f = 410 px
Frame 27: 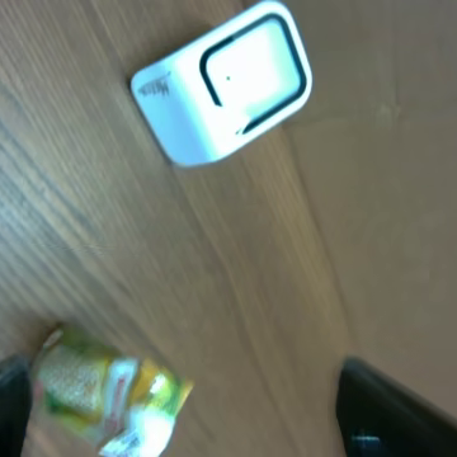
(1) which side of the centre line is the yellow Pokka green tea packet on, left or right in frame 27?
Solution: Left.
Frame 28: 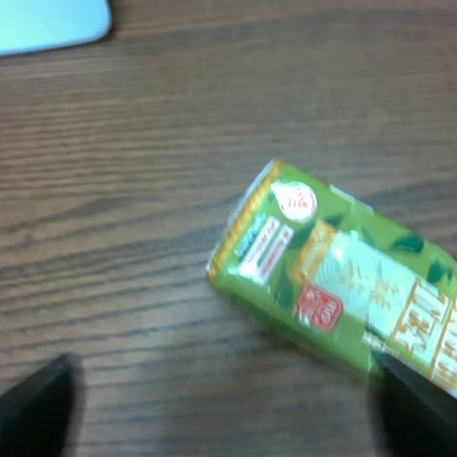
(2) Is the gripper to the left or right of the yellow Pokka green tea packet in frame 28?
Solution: Left.
